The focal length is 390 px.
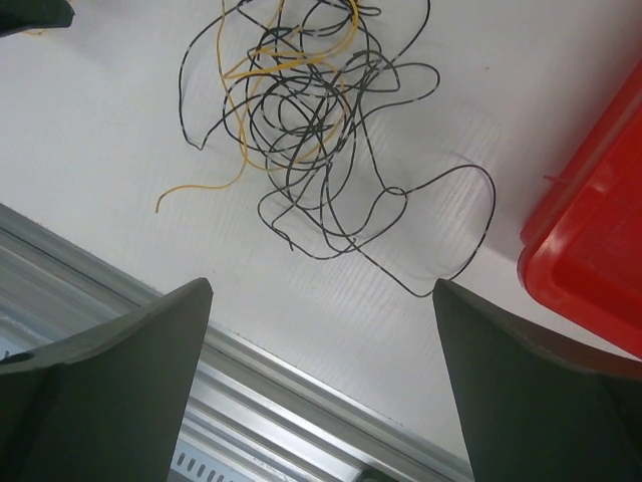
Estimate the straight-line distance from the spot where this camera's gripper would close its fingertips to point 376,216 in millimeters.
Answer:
145

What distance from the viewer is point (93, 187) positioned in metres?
0.32

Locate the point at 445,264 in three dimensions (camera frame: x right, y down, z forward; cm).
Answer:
(8.7, 1.8, 28.6)

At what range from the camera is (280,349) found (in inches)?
12.81

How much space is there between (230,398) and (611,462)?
1.080 feet

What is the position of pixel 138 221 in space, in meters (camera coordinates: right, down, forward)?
(-0.154, -0.015, 0.318)

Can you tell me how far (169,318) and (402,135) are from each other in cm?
20.9

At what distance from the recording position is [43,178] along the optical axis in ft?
1.06

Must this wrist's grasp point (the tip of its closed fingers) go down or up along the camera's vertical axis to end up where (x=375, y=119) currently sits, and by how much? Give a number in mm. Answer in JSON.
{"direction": "up", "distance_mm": 100}

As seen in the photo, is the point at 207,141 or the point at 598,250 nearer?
the point at 598,250

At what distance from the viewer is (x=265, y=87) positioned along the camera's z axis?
0.28 metres

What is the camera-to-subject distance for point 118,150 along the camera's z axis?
306 mm

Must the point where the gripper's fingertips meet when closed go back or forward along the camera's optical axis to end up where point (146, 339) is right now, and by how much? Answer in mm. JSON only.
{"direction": "back", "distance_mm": 52}

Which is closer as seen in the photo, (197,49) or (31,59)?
(197,49)

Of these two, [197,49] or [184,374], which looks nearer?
[184,374]

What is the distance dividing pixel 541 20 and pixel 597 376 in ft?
0.83

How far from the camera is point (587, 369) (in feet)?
0.22

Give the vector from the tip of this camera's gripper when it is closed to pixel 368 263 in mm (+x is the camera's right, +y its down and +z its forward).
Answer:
(33, 0, 145)

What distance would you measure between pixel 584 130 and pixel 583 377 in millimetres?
241

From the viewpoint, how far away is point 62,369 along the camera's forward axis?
0.07 meters

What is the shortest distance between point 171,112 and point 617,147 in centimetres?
27.8

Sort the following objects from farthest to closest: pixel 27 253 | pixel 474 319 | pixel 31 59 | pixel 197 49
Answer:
pixel 27 253 > pixel 31 59 > pixel 197 49 > pixel 474 319

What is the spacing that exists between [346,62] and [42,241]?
0.30m

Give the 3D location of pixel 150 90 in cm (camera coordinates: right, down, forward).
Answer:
(-13.1, -11.1, 29.0)

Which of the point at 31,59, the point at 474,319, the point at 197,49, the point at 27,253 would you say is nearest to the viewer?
the point at 474,319

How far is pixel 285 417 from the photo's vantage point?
1.117 ft

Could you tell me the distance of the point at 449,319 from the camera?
132mm
